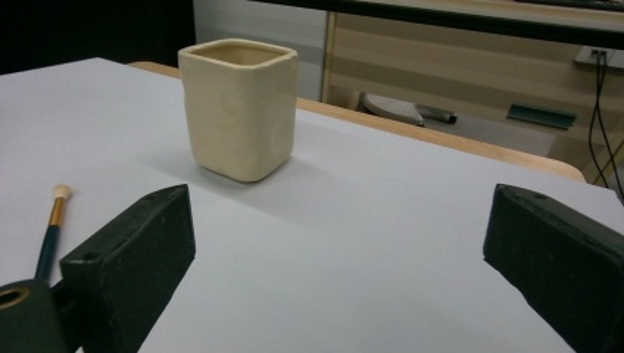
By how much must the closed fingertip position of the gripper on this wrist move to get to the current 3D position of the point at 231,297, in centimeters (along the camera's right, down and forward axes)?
(-5.7, 6.6, 7.9)

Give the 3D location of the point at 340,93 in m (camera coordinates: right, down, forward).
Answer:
(0.158, -0.449, 1.732)

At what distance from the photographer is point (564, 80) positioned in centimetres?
110.1

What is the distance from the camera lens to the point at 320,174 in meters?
0.314

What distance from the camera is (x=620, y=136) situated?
1.100 meters

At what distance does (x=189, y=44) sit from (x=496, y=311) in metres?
1.676

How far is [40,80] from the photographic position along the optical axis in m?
0.481

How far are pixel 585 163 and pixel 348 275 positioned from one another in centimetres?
141.8

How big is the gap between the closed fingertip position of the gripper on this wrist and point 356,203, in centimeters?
16.9

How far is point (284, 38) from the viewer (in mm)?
1484

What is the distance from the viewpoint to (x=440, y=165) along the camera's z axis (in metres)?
0.347

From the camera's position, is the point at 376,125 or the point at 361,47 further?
the point at 361,47

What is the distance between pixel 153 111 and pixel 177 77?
0.672 feet

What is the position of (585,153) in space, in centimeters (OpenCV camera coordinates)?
(102.3, -8.4, 118.7)

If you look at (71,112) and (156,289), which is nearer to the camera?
(156,289)

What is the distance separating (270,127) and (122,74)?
0.405 m

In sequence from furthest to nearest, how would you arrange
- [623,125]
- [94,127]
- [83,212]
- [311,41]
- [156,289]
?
[311,41] > [623,125] > [94,127] > [83,212] > [156,289]

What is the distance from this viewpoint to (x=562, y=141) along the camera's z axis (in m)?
1.231

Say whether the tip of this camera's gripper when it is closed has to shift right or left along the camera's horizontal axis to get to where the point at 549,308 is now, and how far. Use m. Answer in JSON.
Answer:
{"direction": "right", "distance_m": 0.045}

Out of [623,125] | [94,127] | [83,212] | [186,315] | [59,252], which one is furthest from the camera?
[623,125]

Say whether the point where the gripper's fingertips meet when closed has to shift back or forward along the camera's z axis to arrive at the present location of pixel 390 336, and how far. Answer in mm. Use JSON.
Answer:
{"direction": "forward", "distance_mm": 65}

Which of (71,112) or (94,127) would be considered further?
(71,112)

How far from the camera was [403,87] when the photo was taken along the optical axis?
1.385 m

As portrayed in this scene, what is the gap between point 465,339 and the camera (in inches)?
7.01

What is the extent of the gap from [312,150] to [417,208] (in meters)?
0.131

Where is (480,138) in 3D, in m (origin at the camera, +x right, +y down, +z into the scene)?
(1.004, -0.221, 1.892)

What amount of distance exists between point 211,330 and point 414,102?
138.3 cm
